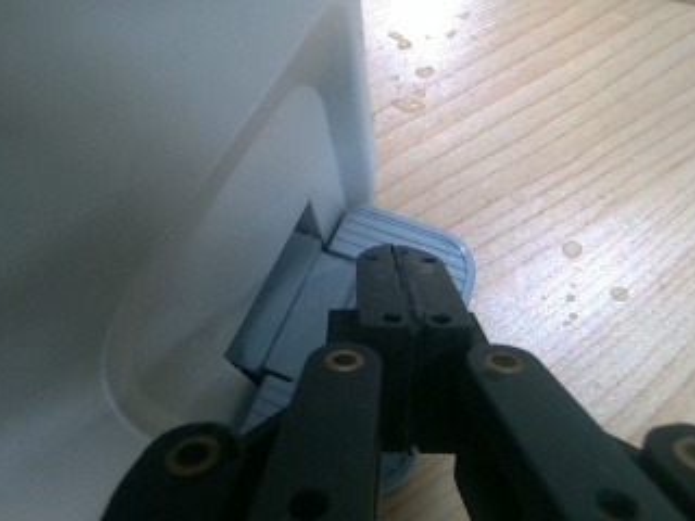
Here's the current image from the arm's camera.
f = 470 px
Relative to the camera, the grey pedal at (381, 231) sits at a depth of 11.0 centimeters.
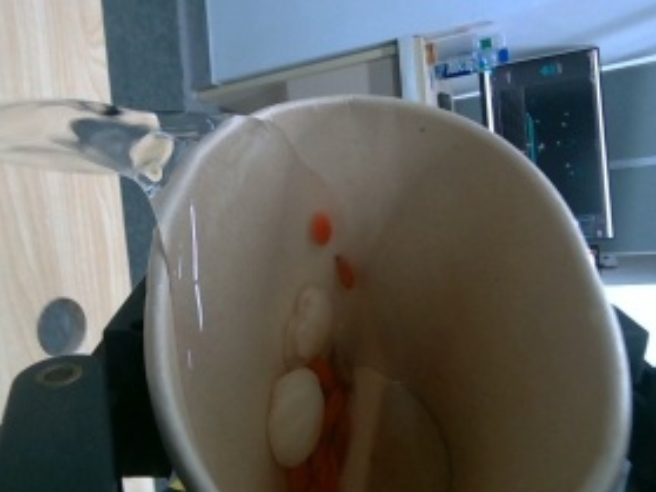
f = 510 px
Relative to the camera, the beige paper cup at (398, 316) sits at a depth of 12.9 centimeters.
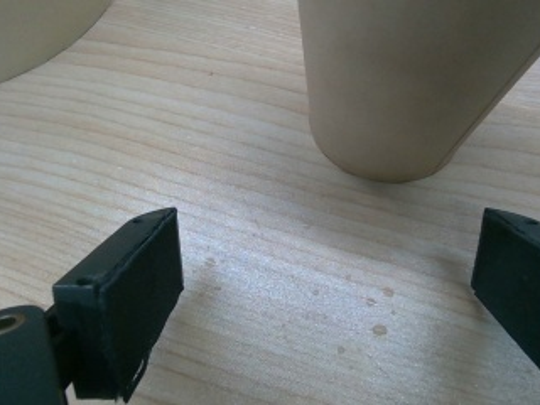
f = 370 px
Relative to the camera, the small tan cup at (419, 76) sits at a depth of 7.4 centimeters.
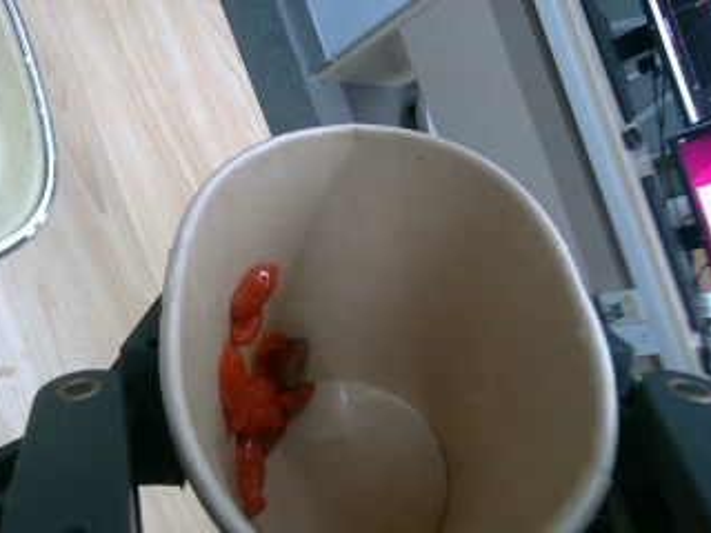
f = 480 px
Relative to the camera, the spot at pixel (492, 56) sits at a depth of 131.4 centimeters.
